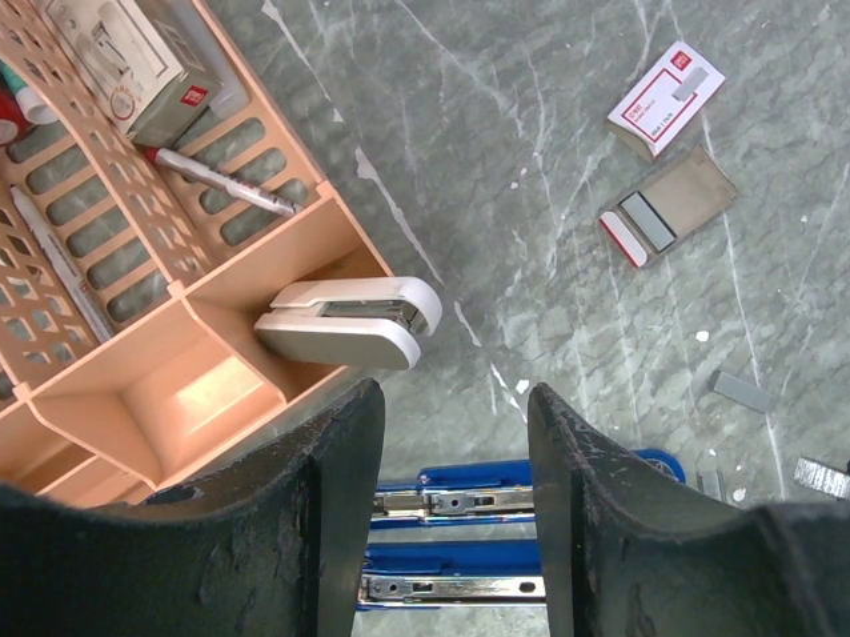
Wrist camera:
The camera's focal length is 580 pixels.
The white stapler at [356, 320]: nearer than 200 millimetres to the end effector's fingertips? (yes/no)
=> Yes
